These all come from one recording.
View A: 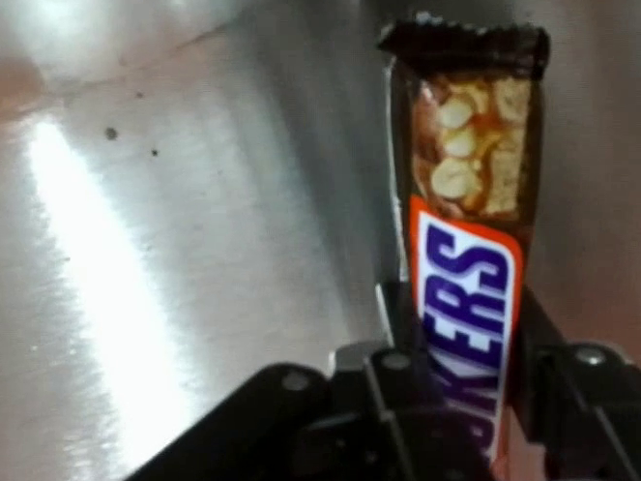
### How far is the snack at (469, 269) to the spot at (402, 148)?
around 27 millimeters

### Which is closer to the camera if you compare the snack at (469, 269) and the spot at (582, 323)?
the snack at (469, 269)

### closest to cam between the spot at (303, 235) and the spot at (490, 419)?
the spot at (490, 419)

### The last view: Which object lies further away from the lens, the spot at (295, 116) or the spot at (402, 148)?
the spot at (295, 116)

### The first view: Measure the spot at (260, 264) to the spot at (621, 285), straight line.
around 87 millimeters

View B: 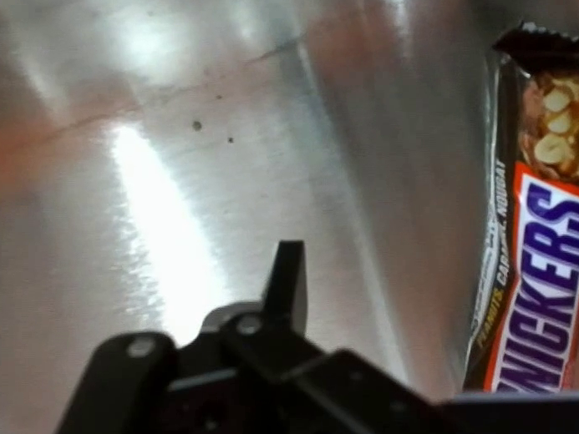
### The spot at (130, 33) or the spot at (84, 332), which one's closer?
the spot at (130, 33)

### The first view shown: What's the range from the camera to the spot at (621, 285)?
around 170 millimeters

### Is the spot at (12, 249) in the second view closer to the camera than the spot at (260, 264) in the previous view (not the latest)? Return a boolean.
false

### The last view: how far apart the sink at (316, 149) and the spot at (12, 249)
around 109 millimeters

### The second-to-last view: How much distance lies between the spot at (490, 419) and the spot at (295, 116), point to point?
around 80 millimeters

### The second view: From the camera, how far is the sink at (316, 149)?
around 189 millimeters

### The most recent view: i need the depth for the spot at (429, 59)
around 174 millimeters

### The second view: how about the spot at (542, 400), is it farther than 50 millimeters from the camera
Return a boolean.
true

